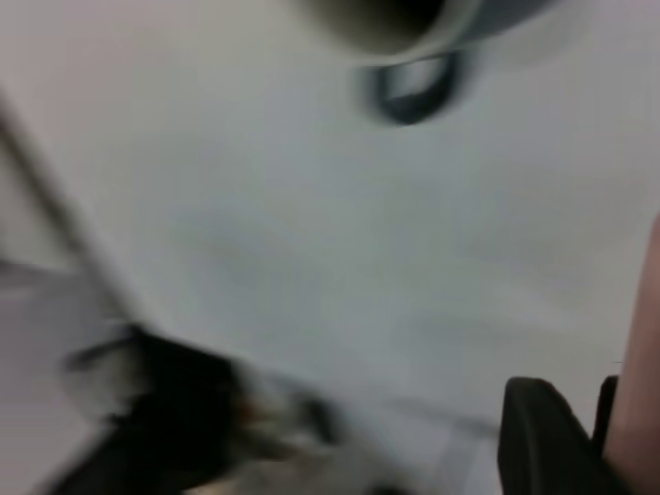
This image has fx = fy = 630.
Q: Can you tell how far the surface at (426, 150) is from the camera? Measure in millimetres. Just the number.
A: 316
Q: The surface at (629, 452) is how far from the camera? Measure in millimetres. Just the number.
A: 114
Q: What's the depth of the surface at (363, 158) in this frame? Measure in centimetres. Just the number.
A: 34.8
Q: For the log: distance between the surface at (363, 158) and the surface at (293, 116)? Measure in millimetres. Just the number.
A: 53
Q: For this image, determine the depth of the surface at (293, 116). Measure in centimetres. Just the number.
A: 36.8
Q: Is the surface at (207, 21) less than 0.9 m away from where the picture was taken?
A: Yes
